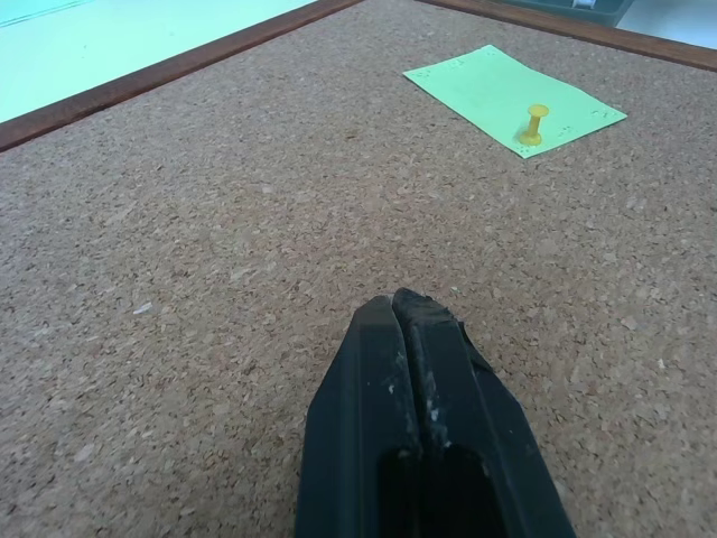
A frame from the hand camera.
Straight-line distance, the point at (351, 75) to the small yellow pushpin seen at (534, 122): 8 cm.
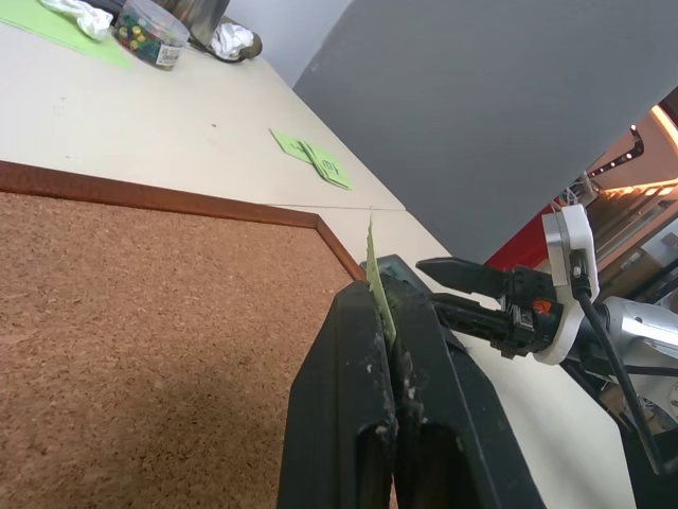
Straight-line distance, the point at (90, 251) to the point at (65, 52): 22 cm.
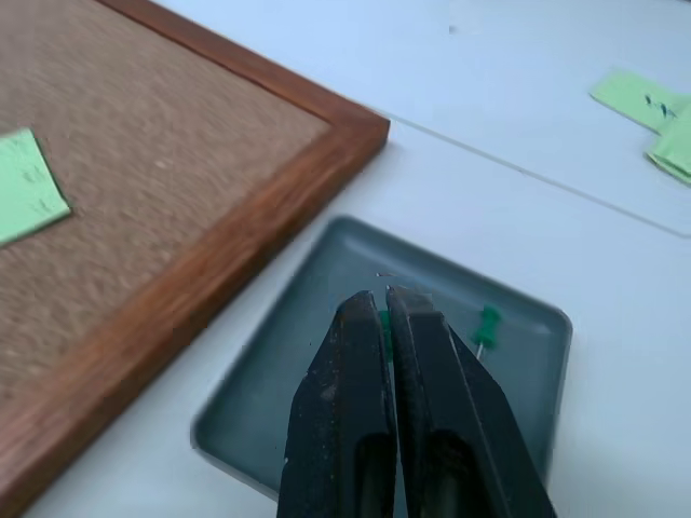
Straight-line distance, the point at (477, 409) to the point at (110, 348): 10 cm.
